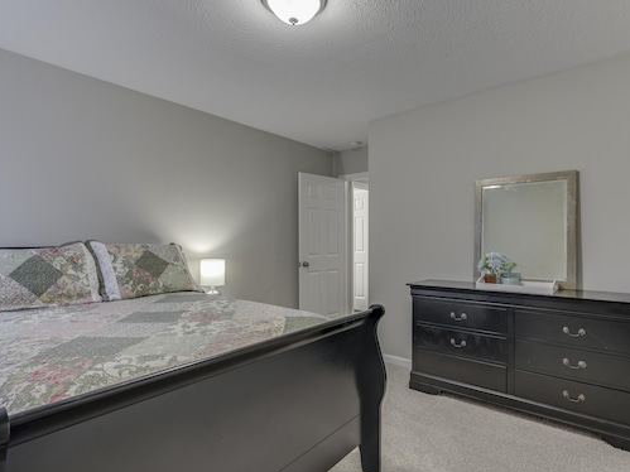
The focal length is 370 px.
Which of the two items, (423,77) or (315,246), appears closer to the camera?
(423,77)

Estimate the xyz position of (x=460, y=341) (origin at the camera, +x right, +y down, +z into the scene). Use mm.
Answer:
(1052, 764, 2579)

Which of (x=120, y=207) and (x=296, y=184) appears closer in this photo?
(x=120, y=207)

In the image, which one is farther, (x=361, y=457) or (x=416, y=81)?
(x=416, y=81)

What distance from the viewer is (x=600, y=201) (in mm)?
2366

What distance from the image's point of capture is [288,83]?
2.83 metres

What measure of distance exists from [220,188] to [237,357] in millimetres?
2732

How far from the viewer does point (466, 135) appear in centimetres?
300

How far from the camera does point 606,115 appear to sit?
2.36 m

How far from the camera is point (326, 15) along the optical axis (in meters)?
1.99

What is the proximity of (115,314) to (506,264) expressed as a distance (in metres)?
2.47

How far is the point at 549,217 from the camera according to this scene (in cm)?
255

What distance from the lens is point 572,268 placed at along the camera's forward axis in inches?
95.8

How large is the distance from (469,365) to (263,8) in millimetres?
2555

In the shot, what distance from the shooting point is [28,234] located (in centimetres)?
255

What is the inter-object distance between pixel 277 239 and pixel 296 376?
2857 mm

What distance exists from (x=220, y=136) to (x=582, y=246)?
318 cm

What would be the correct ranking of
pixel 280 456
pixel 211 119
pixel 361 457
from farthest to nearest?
1. pixel 211 119
2. pixel 361 457
3. pixel 280 456

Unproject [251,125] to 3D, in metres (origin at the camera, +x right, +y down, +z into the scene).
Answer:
(-0.64, -1.13, 3.89)

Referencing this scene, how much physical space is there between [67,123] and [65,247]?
3.19 feet

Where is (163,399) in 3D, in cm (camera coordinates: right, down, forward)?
(-41, 44, 100)

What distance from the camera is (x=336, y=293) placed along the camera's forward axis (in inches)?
187

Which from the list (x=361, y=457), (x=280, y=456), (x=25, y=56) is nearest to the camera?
(x=280, y=456)
